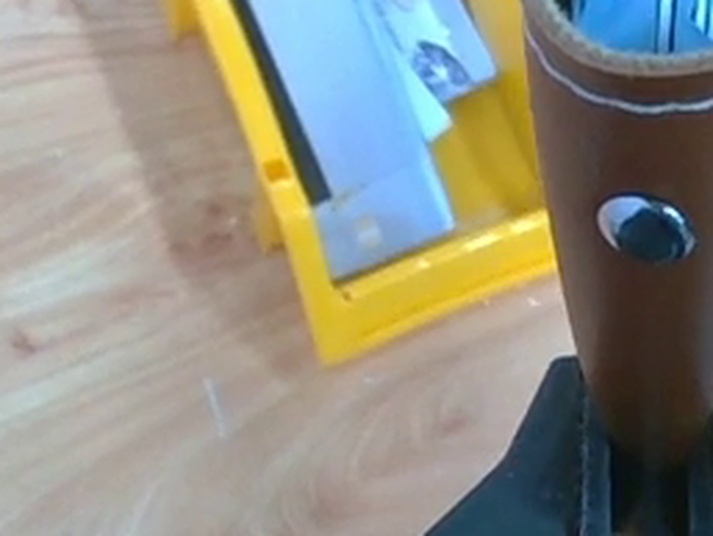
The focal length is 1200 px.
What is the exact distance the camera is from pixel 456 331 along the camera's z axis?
0.461 meters

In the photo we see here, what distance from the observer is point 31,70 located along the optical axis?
0.471 meters

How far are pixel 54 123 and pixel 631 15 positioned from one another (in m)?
0.415

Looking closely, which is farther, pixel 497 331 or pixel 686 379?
pixel 497 331

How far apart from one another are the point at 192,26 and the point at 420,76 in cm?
8.7

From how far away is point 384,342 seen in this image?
0.456m

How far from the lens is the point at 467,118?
478mm

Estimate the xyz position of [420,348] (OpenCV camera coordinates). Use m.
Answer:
(0.025, 0.030, 0.457)

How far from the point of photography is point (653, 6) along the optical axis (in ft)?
0.235

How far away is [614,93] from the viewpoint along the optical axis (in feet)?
0.219

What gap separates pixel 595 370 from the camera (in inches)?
4.01

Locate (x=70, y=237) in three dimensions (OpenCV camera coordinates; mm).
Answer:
(-95, -11, 457)

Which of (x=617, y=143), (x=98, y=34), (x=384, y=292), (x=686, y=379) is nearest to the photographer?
(x=617, y=143)

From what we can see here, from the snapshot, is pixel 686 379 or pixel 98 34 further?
pixel 98 34

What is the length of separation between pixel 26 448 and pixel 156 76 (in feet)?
0.462

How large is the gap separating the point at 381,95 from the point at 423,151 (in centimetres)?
2.6

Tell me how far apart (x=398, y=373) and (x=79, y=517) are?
115mm

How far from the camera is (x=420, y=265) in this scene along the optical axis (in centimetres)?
41.9

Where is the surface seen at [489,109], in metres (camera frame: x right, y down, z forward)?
(0.054, -0.063, 0.479)

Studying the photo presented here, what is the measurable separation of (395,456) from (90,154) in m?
0.154

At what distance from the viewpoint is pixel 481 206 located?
47.0 centimetres

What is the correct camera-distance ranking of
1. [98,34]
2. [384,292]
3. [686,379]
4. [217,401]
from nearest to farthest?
[686,379] < [384,292] < [217,401] < [98,34]

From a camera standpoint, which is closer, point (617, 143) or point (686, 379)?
point (617, 143)
